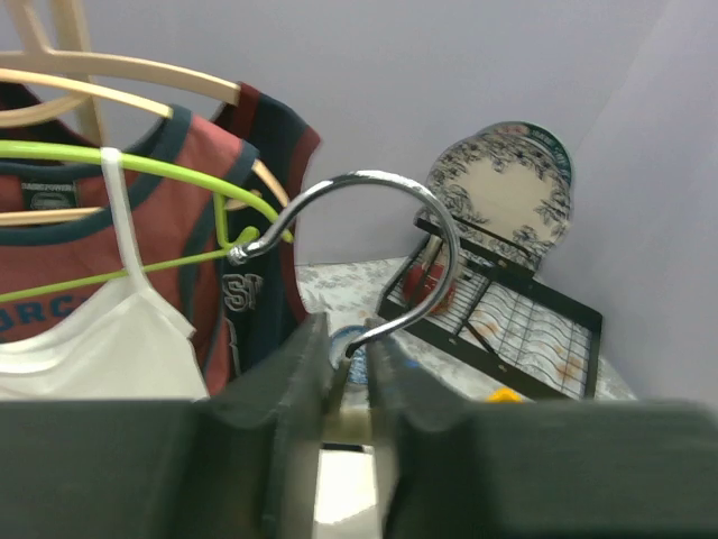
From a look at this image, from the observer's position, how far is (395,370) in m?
0.096

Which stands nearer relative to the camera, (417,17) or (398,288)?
(417,17)

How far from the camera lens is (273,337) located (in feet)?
1.630

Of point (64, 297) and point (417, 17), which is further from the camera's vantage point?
point (417, 17)

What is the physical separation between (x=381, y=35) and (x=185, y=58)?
0.293 meters

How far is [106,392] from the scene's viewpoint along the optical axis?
1.215 ft

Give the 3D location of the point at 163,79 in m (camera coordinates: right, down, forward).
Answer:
(-0.149, -0.154, 0.347)

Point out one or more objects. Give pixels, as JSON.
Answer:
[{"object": "chrome hook", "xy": [451, 249]}]

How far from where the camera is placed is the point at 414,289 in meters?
0.863

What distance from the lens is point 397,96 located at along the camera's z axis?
2.458 feet

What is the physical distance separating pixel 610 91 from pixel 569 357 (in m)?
0.534

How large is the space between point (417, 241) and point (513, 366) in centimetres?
37.3

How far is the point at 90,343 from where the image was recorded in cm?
33.1

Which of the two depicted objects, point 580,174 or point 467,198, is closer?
point 467,198

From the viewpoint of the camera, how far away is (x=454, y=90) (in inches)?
30.41

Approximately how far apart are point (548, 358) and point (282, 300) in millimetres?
613

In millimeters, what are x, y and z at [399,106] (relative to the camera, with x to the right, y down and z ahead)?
(87, -291, 763)

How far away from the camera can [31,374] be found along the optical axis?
315 mm
